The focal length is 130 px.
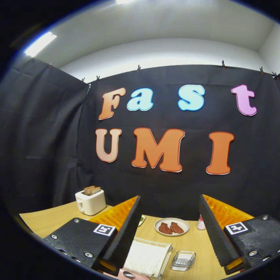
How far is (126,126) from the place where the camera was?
0.944 m

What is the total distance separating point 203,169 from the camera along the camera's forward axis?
25.87 inches

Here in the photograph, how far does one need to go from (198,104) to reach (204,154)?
0.370m

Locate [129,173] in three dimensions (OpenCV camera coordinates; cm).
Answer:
(-8.1, 26.8, 88.3)

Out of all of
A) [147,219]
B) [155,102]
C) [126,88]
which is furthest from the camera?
[126,88]

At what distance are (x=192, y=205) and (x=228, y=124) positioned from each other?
62.7 cm

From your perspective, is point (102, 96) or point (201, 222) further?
point (102, 96)

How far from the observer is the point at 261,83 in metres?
0.513

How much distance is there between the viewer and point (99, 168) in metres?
1.029

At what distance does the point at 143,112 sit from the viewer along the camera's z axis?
35.29 inches

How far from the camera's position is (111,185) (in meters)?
0.952

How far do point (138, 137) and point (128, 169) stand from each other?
277 millimetres

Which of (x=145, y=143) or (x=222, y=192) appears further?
(x=145, y=143)

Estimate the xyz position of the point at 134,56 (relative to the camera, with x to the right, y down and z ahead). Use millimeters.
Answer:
(-140, -1072, 1136)

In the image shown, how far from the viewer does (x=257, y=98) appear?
1.753 ft

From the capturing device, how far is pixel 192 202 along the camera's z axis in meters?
0.654

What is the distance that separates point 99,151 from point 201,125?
2.674 feet
